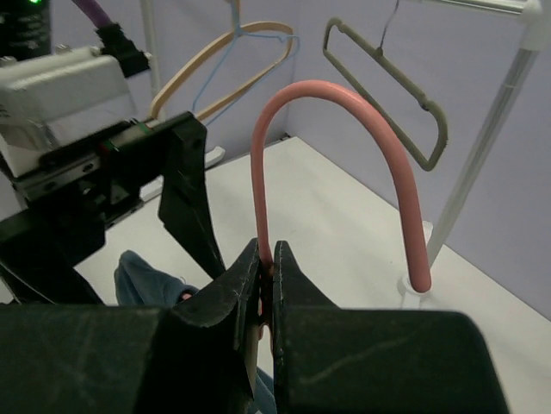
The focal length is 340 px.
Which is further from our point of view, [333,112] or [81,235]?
[333,112]

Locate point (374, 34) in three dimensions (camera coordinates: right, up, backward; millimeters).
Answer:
(196, 368, -724)

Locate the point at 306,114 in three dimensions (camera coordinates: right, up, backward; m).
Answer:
(0.070, 0.265, -0.995)

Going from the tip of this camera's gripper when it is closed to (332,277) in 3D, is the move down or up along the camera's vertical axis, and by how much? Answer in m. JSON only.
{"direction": "down", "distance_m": 0.130}

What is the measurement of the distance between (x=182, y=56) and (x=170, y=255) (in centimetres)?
43.7

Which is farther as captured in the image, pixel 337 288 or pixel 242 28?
pixel 337 288

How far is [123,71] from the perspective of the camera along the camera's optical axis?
0.481 ft

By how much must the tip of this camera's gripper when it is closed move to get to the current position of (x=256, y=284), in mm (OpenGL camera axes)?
(-2, -5, 47)

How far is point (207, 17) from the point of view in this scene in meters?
0.726

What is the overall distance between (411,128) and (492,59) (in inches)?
8.04

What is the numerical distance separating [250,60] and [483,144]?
2.026 ft

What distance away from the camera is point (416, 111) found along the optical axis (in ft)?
2.356

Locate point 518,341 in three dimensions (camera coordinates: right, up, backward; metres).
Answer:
(0.438, -0.255, -0.620)

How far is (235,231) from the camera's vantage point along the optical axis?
764 mm

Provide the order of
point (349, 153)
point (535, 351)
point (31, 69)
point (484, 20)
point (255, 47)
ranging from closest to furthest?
point (31, 69) < point (484, 20) < point (535, 351) < point (255, 47) < point (349, 153)

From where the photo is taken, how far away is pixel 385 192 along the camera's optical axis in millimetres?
871

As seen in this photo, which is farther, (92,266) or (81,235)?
(92,266)

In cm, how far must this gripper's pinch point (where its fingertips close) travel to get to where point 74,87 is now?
10.2

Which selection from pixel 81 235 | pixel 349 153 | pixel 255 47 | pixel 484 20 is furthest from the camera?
pixel 349 153

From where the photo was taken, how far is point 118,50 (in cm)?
14.3

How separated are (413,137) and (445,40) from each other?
0.203 m

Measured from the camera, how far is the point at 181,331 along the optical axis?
3.9cm

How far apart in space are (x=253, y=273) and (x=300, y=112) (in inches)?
37.83

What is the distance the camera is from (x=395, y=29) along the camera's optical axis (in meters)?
0.679

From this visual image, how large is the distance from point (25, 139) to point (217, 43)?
427 millimetres

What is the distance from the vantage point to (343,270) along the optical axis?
2.324 feet

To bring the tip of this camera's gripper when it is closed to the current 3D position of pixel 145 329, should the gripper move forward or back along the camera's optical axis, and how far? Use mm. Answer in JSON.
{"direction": "back", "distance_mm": 117}
